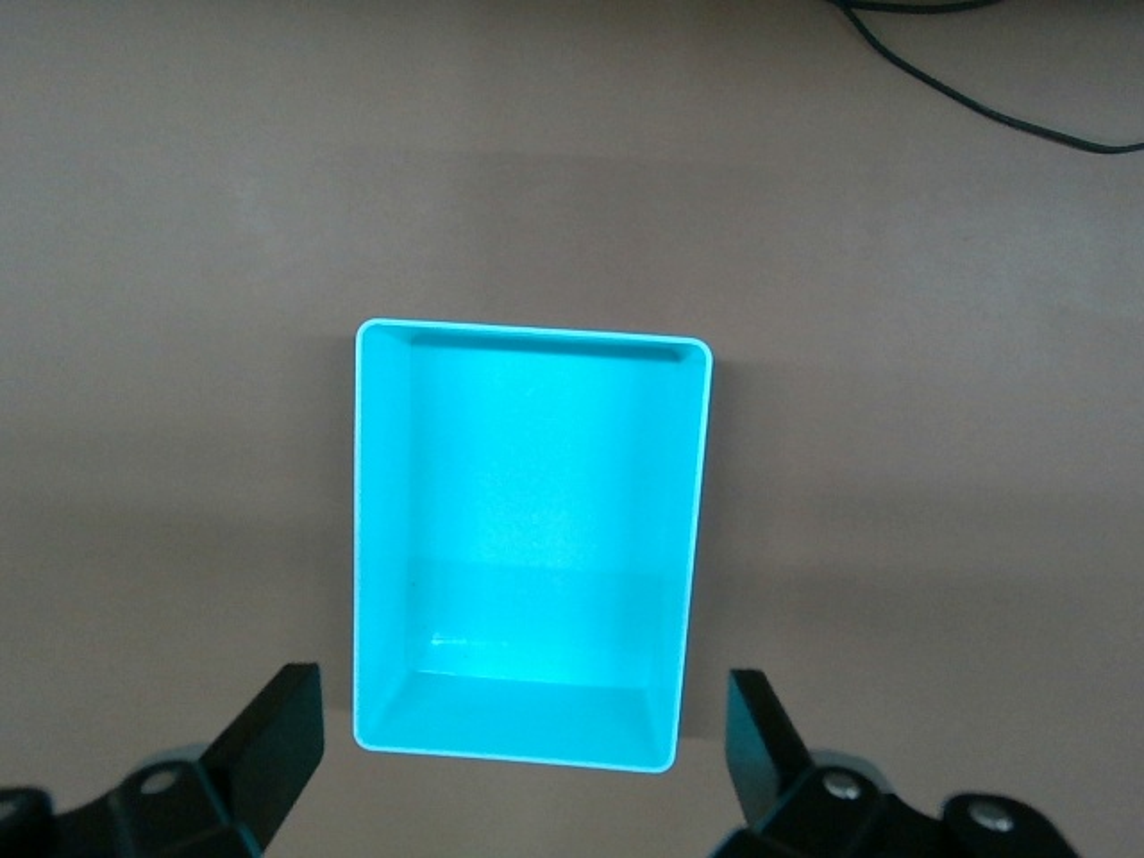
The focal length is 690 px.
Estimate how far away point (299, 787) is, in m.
0.140
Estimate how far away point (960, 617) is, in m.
0.581
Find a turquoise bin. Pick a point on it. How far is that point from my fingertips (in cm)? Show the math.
Where the fingertips would meet: pixel (530, 683), depth ≈ 16.4 cm
Turquoise bin: pixel (529, 456), depth ≈ 57.2 cm
Ahead = object depth - fingertip depth = 57.2 - 16.4 = 40.8 cm
Right of the fingertips ≈ -2.7 cm
Down from the fingertips ≈ -3.9 cm
Distance = √(ahead² + right² + down²) = √(40.8² + (-2.7)² + (-3.9)²) = 41.1 cm
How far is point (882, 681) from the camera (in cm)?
59.2
